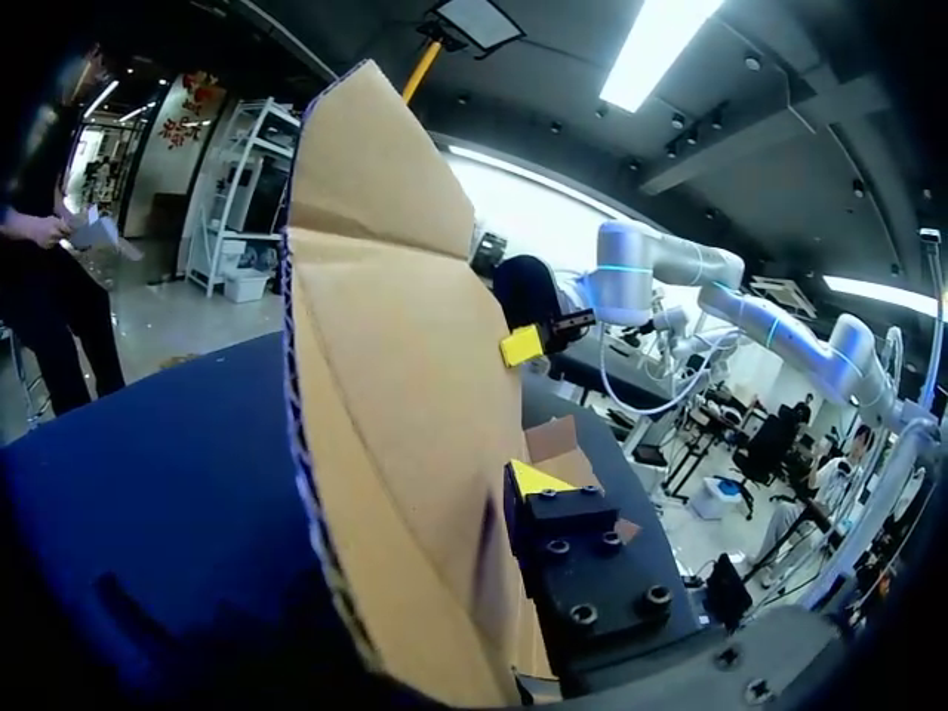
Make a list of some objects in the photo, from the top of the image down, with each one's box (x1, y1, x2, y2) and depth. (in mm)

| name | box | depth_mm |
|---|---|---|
| white box | [218, 240, 246, 274] | 2082 |
| black office chair | [493, 255, 582, 354] | 334 |
| white plastic bin | [224, 268, 270, 302] | 2165 |
| white plastic bin | [631, 444, 668, 496] | 1615 |
| white box | [689, 477, 742, 520] | 1706 |

